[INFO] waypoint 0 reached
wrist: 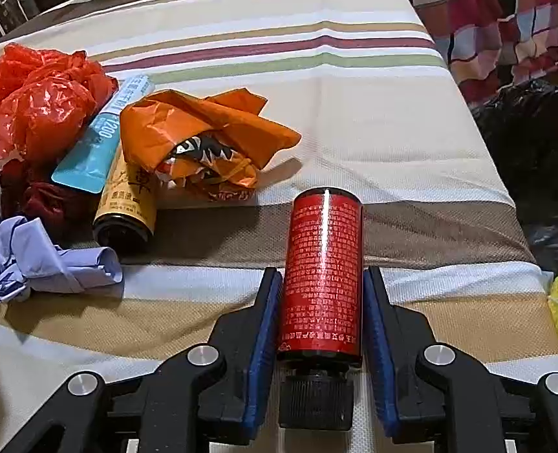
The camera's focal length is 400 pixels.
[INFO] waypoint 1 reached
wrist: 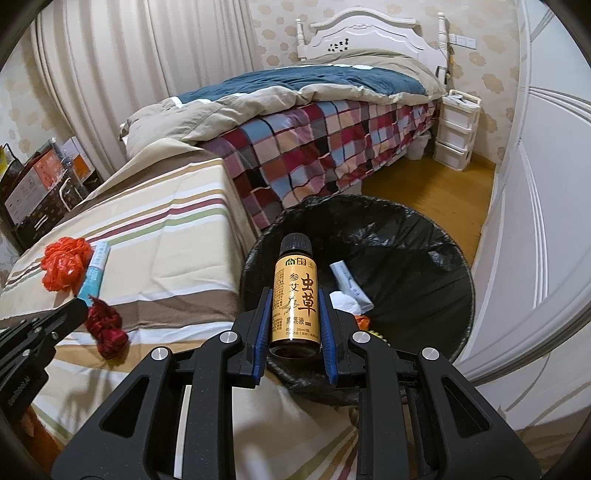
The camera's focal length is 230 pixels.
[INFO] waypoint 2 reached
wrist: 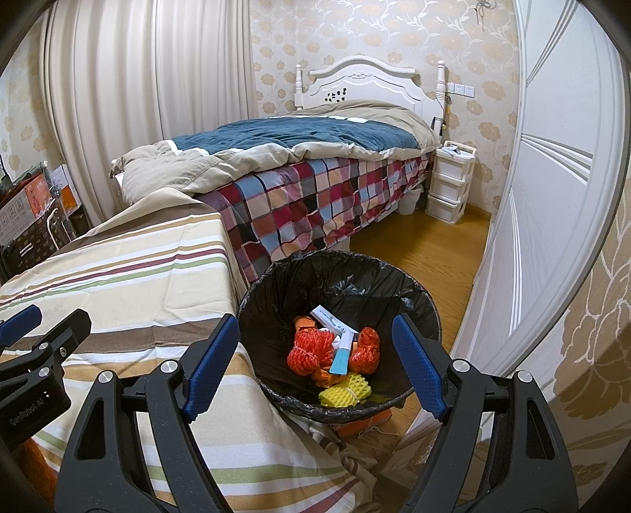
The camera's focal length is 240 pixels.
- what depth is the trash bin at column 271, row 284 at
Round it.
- 15 inches
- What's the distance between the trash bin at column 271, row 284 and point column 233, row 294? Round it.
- 4 inches
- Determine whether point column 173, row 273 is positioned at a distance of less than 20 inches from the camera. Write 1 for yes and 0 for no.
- 1
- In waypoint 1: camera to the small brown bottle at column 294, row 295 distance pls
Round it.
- 4 inches
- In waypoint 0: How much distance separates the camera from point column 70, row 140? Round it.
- 6 inches
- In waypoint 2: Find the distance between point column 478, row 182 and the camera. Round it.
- 63 inches
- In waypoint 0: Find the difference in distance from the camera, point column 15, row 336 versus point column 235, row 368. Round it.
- 2 inches
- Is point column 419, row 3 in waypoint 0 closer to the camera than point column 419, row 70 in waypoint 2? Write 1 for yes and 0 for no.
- 1
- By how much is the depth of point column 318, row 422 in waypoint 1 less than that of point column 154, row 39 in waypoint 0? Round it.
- 3 inches
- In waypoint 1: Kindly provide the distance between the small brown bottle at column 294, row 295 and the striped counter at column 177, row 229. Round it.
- 7 inches
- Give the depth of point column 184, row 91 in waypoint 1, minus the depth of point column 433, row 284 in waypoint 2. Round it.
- 16 inches
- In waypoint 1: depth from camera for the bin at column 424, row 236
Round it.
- 11 inches
